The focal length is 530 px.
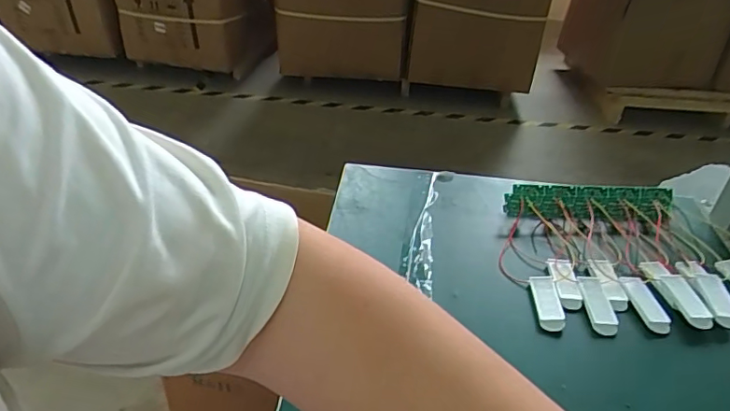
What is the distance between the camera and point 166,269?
0.718ft

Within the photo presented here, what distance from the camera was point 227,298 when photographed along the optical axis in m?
0.241

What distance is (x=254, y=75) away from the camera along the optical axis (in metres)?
2.599

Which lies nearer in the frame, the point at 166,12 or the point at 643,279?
the point at 643,279

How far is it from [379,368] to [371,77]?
8.018 feet

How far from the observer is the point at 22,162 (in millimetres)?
183

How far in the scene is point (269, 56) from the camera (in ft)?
8.606

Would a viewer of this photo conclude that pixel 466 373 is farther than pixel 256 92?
No

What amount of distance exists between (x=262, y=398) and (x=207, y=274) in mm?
633

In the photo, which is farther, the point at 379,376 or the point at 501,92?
the point at 501,92

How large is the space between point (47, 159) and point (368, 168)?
1.487 ft

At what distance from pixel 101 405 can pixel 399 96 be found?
1.874 meters

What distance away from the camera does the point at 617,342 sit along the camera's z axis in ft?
1.405

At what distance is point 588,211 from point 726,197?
148 mm

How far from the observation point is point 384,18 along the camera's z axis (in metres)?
2.336

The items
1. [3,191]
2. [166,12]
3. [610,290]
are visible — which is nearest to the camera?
[3,191]

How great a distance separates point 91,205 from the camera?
7.82 inches

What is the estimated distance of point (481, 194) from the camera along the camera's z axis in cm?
58.7

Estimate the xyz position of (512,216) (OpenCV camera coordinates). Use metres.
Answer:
(0.152, 0.011, 0.551)

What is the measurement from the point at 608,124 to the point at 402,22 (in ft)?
3.552

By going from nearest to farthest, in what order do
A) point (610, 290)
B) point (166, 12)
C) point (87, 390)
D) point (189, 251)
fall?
1. point (189, 251)
2. point (610, 290)
3. point (87, 390)
4. point (166, 12)

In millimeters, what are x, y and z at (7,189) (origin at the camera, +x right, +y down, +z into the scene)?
(-120, -5, 178)

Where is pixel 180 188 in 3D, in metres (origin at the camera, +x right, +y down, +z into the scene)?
(-0.080, -0.008, 0.232)
